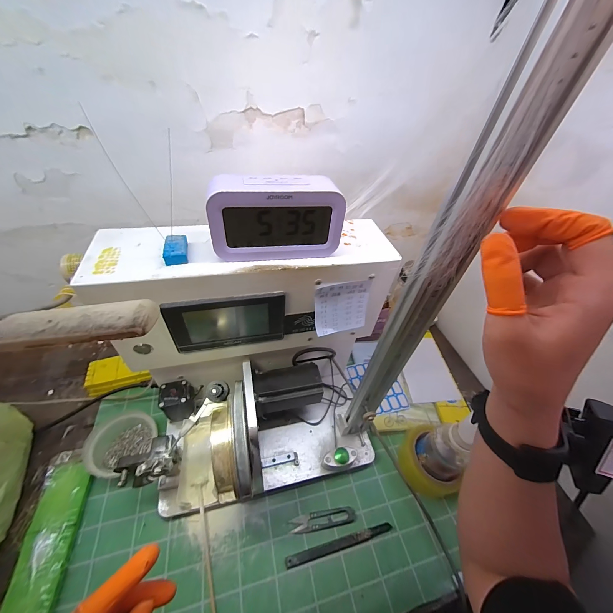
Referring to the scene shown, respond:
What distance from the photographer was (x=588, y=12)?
0.397 ft

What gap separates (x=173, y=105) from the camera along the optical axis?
38.9cm

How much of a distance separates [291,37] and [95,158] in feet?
1.115

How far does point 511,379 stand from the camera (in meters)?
0.189

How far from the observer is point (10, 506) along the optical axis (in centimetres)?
38.7

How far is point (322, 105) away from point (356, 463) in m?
0.600

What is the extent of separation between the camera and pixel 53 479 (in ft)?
1.371

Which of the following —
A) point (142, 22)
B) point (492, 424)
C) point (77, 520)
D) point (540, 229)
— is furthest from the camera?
point (77, 520)

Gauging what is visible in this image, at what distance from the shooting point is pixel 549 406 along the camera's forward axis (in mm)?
199

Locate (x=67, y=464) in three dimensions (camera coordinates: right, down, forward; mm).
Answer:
(-386, 255, 432)

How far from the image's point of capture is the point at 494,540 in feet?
0.852

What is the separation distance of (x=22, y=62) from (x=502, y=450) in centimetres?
65.8

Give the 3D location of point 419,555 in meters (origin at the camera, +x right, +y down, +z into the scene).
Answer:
(0.167, 0.367, 0.395)

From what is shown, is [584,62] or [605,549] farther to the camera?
[605,549]

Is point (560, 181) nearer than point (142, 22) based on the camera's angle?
No

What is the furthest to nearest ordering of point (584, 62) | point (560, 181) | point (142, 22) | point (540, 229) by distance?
point (560, 181), point (142, 22), point (540, 229), point (584, 62)

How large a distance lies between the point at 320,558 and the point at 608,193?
2.183 ft

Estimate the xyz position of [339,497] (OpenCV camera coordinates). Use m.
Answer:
(0.055, 0.314, 0.441)

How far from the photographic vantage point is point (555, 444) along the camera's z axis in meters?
0.210

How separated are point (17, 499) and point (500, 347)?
0.655 metres

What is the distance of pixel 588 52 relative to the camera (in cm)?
13.4

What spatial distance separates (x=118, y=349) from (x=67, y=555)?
30.8cm

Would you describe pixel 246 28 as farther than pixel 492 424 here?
Yes
